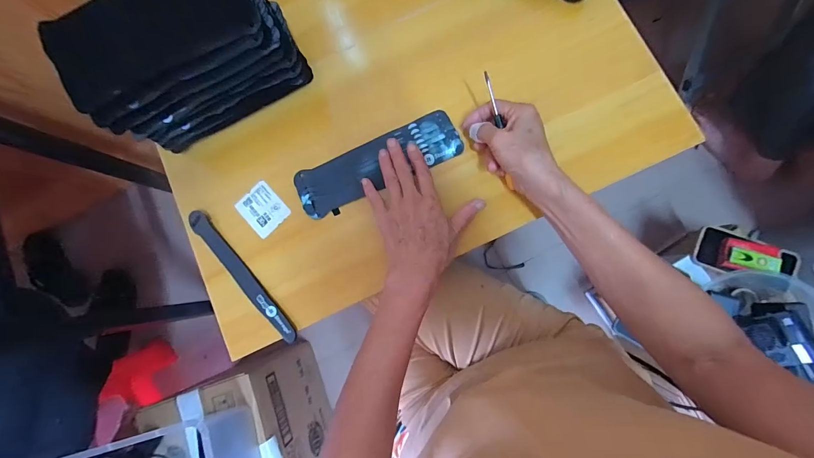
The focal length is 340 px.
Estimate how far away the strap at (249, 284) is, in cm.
41.1
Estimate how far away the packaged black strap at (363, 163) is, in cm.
41.4
